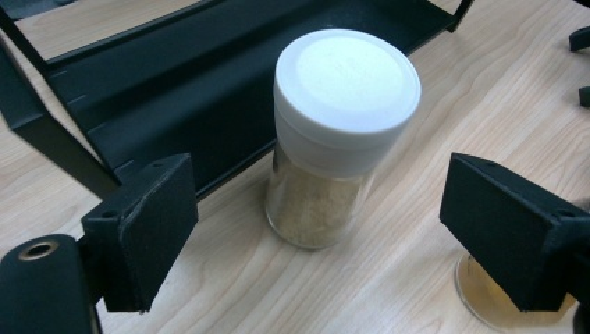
Work out how far the point at (139, 22) is from the camera's viewpoint.
1: 137.2 in
2: 13.7 in
3: 29.5 in
4: 63.6 in
2
How far is the point at (299, 231) from me, looking through this camera?
1: 7.7 in
2: 16.5 in
1
Depth of the point at (294, 228) from the viewer?
1: 15.7 in
2: 7.7 in
2
What's the length of the vector from the point at (479, 311) to the point at (299, 231)?
1: 5.2 in
2: 3.6 in
1
Is the point at (221, 304) more in the foreground than the point at (393, 213)?
1: Yes
2: No
1
